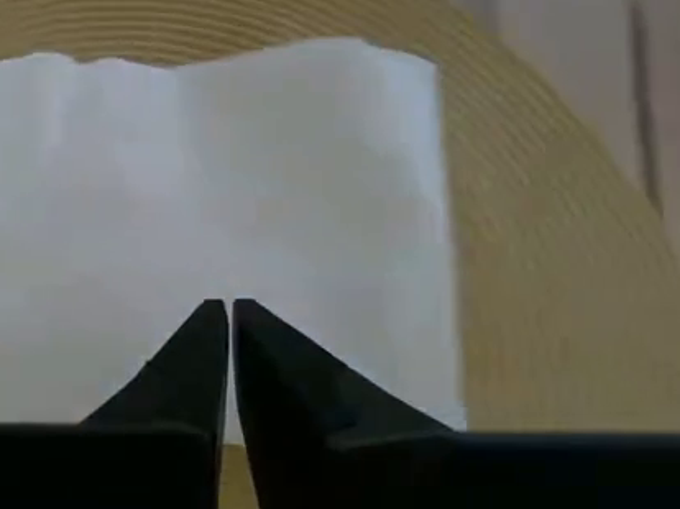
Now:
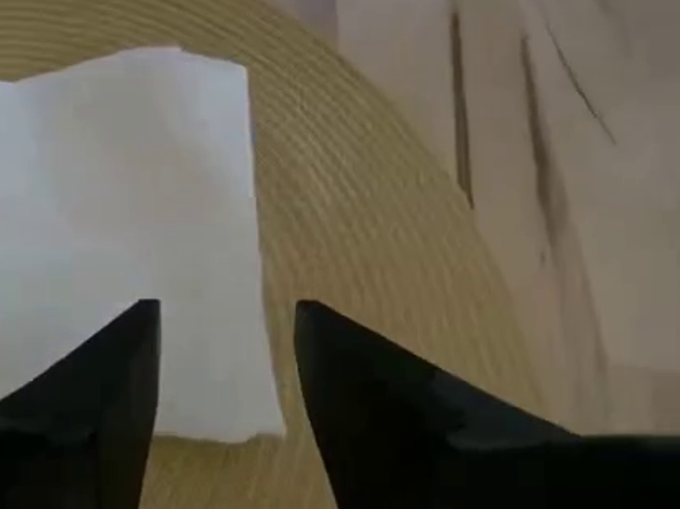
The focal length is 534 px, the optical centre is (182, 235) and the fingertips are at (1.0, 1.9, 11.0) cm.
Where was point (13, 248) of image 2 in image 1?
[175, 244]
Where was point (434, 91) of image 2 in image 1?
[614, 93]
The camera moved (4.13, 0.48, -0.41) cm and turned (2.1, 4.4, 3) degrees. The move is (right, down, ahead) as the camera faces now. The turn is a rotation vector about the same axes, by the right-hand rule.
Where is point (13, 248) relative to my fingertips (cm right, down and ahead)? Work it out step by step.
In image 1: (175, 244)
Lens distortion: small
Without the rotation = (175, 244) rotated by (-2.1, -4.4, -3) degrees = (135, 265)
Shift in x = 135 − 13 = 122 px
Pixels from centre = 135 − 182 = -47 px
Depth = (focal length × move right − pixels from centre × move ahead) ÷ shift = (534 × 4.13 − (-47) × (-0.41)) ÷ 122 = (2205.42 − 19.27) ÷ 122 = 2186.15 ÷ 122 = 17.9 cm
Right of the camera = (x − centre x) × depth ÷ focal length = (13 − 182) × 17.9 ÷ 534 = -5.7 cm
Down from the camera = (y − centre y) × depth ÷ focal length = (248 − 235) × 17.9 ÷ 534 = 0.4 cm
Offset = (right, down, depth) − fingertips = (-5.7, 0.4, 17.9) − (1.0, 1.9, 11.0) = (-6.7, -1.5, 6.9) cm
Would the fingertips close on that exact spot? no
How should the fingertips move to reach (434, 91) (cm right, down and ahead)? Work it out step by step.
In image 1: (614, 93)
Lens distortion: small
Without the rotation = (614, 93) rotated by (-2.1, -4.4, -3) degrees = (540, 101)
Shift in x = 540 − 434 = 106 px
Pixels from centre = 540 − 182 = 358 px
Depth = (focal length × move right − pixels from centre × move ahead) ÷ shift = (534 × 4.13 − 358 × (-0.41)) ÷ 106 = (2205.42 − (-146.78)) ÷ 106 = 2352.2 ÷ 106 = 22.2 cm
Right of the camera = (x − centre x) × depth ÷ focal length = (434 − 182) × 22.2 ÷ 534 = 10.5 cm
Down from the camera = (y − centre y) × depth ÷ focal length = (91 − 235) × 22.2 ÷ 534 = -6.0 cm
Offset = (right, down, depth) − fingertips = (10.5, -6.0, 22.2) − (1.0, 1.9, 11.0) = (9.5, -7.9, 11.2) cm
Would the fingertips close on that exact spot? no
